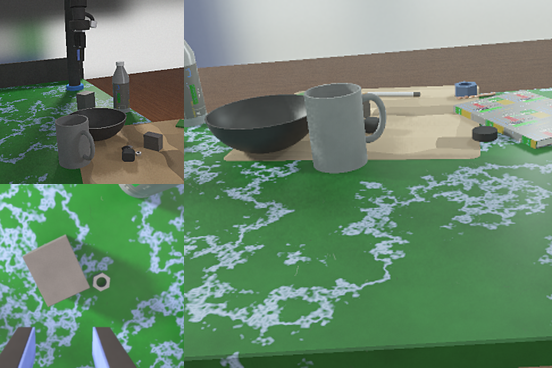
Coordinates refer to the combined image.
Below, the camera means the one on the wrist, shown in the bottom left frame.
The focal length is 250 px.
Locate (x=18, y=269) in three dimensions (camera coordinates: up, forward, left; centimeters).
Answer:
(0.9, 29.7, 8.8)

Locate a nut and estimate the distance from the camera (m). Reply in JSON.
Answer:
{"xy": [104, 285], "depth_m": 0.304}

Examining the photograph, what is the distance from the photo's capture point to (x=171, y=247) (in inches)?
12.31

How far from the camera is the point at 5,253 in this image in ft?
0.96

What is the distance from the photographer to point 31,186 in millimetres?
283

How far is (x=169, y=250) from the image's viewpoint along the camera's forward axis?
31.3 centimetres

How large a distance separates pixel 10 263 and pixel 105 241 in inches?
4.57

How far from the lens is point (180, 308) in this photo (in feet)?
1.08

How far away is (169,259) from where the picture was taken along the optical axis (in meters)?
0.32

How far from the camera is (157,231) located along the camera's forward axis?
0.31 metres

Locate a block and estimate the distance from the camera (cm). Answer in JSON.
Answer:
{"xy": [56, 271], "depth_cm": 23.8}

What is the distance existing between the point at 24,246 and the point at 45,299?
0.08 meters

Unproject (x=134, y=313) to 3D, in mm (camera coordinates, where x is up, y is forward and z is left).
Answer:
(-48, 323, -53)

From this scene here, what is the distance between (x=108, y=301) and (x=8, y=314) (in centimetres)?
12.7

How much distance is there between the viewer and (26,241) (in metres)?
0.29
